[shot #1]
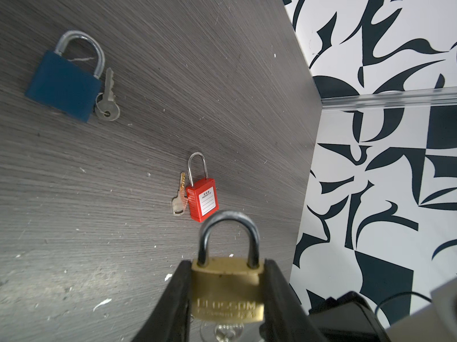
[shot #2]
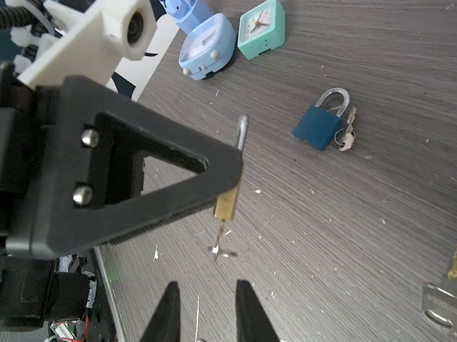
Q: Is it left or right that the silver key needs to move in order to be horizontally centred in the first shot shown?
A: right
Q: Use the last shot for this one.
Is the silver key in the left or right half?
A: right
